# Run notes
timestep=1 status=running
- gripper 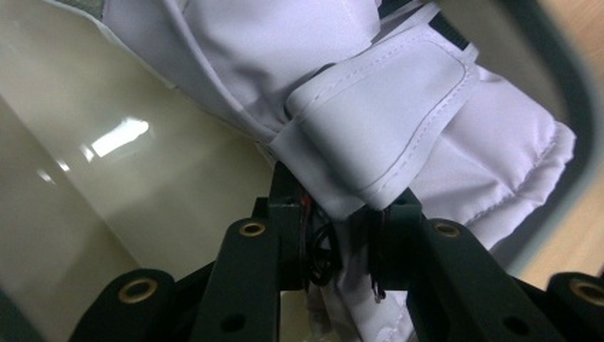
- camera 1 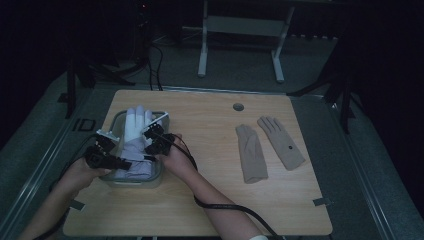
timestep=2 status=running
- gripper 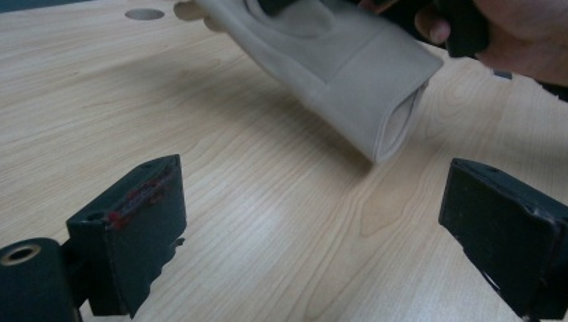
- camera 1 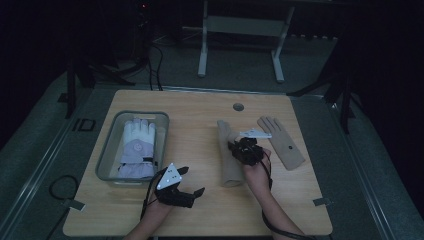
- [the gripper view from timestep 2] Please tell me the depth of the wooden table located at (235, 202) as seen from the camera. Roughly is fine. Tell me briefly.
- The wooden table located at (235, 202) sits 18 centimeters from the camera.
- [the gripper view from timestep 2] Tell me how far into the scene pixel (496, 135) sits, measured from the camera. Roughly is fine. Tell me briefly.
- Pixel (496, 135) appears at a camera distance of 27 centimeters.
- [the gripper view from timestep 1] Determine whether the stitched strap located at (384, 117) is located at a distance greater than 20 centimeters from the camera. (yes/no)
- No.
